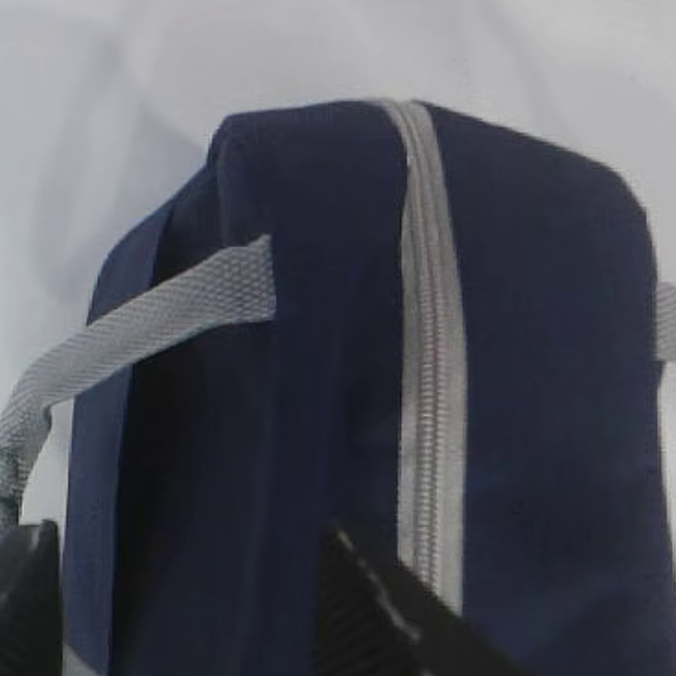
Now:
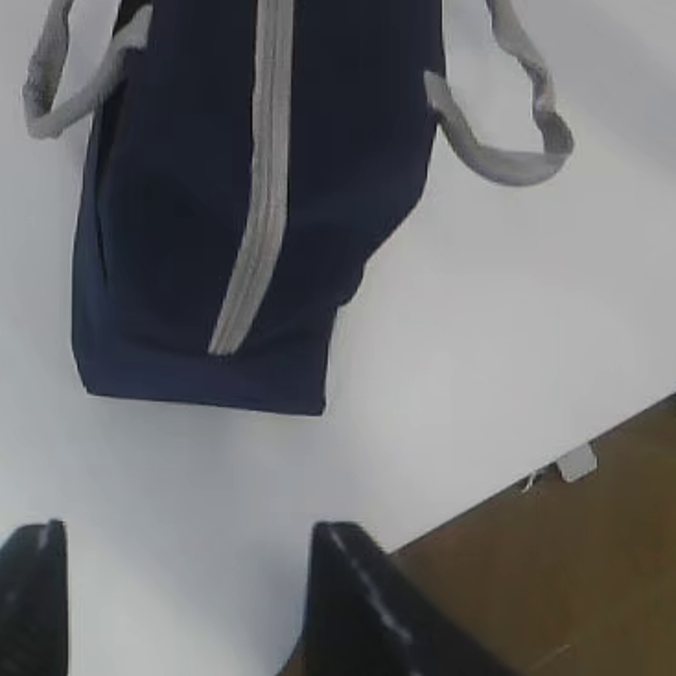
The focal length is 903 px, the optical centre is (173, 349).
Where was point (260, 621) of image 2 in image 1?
out of view
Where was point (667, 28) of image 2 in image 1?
out of view
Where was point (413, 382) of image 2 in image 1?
out of view
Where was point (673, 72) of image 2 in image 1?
out of view
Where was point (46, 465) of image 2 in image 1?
out of view
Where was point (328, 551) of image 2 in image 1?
on the gripper
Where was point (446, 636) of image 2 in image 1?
on the gripper
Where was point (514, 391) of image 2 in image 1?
out of view
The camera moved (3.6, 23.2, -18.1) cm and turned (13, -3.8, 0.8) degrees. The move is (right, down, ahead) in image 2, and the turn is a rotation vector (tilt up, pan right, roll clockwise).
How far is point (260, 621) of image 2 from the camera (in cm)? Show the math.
Same point in image 1: out of view, so can't triangulate
Depth by eye ≈ 44.9 cm
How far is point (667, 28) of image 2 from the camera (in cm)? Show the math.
Same point in image 1: out of view, so can't triangulate
Depth by eye ≈ 68.1 cm
